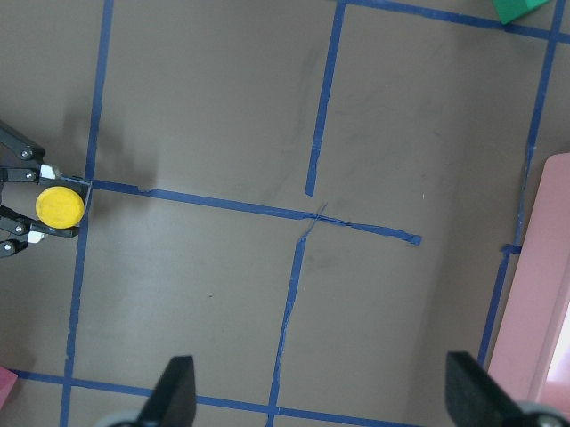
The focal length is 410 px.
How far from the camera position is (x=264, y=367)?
1.577 feet

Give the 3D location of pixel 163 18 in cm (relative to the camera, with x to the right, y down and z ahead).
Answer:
(-12.9, -20.7, 43.4)

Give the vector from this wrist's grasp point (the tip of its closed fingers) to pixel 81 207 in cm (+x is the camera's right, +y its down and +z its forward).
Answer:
(-19.5, -6.4, 20.9)

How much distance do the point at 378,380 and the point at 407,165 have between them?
252mm

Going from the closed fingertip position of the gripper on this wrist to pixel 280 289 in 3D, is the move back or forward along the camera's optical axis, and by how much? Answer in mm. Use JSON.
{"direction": "forward", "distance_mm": 310}

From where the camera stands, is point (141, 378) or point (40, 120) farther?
point (141, 378)

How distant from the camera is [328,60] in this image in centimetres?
44.3

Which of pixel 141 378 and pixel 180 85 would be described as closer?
pixel 180 85

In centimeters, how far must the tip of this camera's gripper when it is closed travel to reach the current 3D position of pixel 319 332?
32.8

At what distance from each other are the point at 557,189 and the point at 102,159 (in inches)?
19.03

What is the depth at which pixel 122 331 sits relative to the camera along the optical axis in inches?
18.60

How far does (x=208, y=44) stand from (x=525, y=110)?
1.154 feet

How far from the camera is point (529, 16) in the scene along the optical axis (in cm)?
44.0

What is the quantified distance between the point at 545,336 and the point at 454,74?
28.2 centimetres

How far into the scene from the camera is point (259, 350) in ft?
1.569

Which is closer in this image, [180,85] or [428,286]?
[180,85]

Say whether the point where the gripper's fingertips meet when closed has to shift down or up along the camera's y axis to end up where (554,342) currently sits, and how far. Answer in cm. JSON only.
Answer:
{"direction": "down", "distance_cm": 6.2}

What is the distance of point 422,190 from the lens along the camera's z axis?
46.1 cm

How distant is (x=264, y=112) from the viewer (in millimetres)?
449

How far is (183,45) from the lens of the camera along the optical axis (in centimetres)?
43.8

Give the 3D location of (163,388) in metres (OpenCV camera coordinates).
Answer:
(-0.036, 0.051, 0.122)

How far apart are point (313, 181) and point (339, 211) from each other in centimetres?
4.5

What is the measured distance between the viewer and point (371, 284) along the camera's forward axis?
1.549ft

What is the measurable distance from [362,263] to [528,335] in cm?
18.2

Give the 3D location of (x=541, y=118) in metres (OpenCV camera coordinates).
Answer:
(0.282, -0.106, 0.454)
